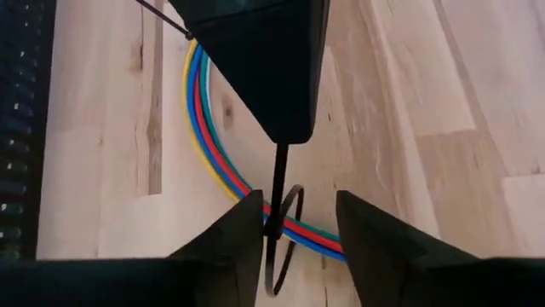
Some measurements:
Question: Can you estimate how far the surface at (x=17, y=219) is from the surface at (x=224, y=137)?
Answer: 143 mm

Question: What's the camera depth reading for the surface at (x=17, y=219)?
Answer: 177 mm

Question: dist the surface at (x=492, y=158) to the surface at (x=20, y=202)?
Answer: 318 mm

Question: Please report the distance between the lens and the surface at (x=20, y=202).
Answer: 181 mm

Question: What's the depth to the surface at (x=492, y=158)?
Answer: 185 mm

